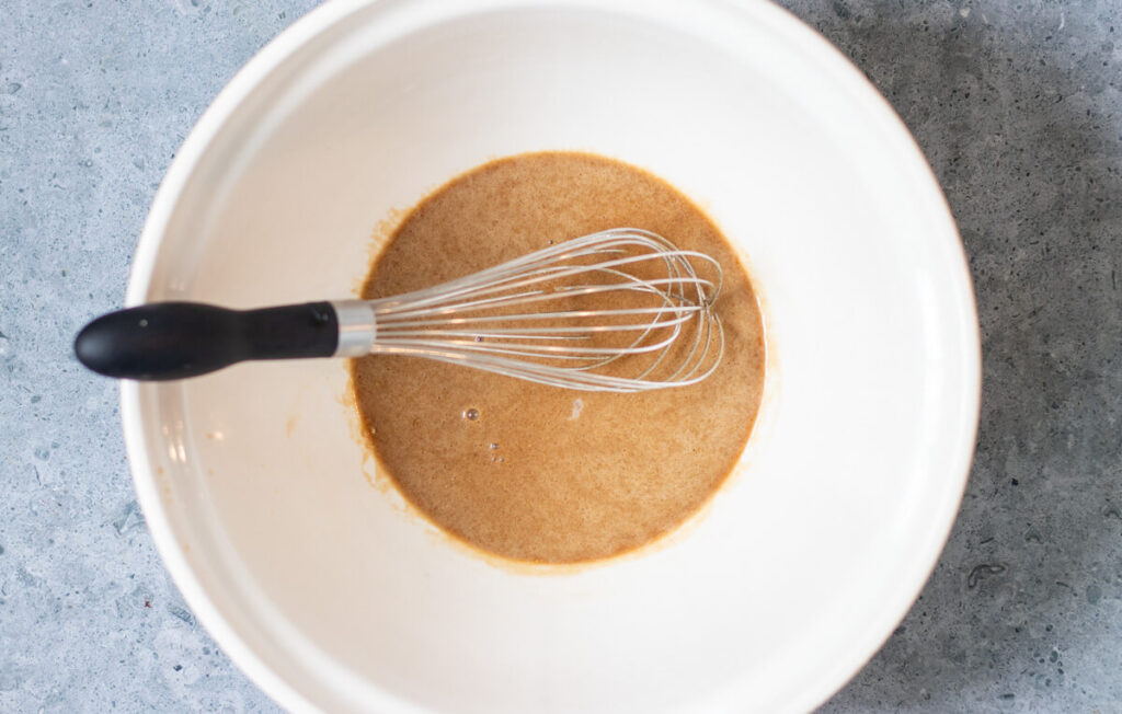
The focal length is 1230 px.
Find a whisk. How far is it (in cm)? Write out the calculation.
Position in the image: (465, 322)
Opposite edges: (75, 344), (711, 308)
Apparent span = sqrt((711 - 75)**2 + (344 - 308)**2) = 637 px
Actual span ~ 27.6 cm
Depth = focal length * actual span / apparent span = 1230 * 27.6 / 637 = 53.3 cm
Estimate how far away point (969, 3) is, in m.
0.527
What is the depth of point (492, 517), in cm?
55.1
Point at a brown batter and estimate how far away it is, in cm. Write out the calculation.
Position in the image: (538, 428)
Opposite edges: (511, 159), (588, 560)
Apparent span = sqrt((588 - 511)**2 + (560 - 159)**2) = 408 px
Actual span ~ 18.3 cm
Depth = focal length * actual span / apparent span = 1230 * 18.3 / 408 = 55.2 cm
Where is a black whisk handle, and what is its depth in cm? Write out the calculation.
Position in the image: (202, 337)
Opposite edges: (75, 348), (336, 329)
Apparent span = sqrt((336 - 75)**2 + (348 - 329)**2) = 262 px
Actual span ~ 9.2 cm
Depth = focal length * actual span / apparent span = 1230 * 9.2 / 262 = 43.2 cm
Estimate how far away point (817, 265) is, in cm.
52.2
